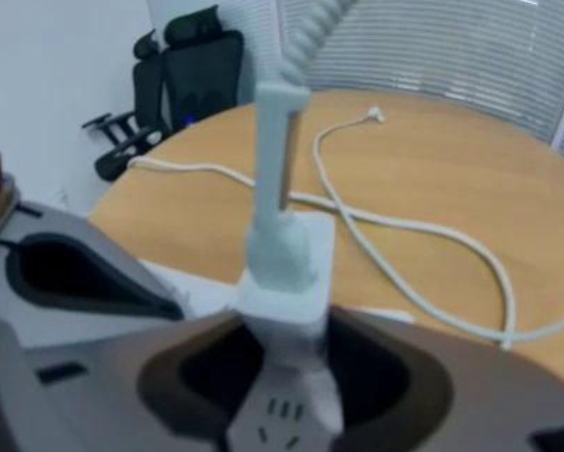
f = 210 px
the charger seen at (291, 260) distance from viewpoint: 67 mm
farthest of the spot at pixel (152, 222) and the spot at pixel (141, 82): The spot at pixel (141, 82)
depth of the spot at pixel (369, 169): 260 mm
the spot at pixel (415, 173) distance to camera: 244 mm
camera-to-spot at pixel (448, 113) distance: 428 mm
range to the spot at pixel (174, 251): 194 mm
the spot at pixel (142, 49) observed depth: 1008 mm
